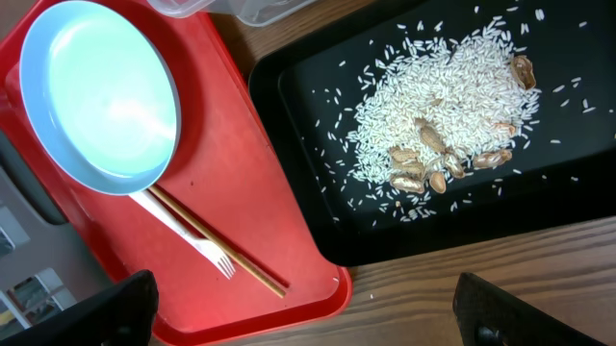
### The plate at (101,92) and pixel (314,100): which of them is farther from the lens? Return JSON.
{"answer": "plate at (101,92)"}

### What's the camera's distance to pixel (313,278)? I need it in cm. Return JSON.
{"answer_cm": 33.2}

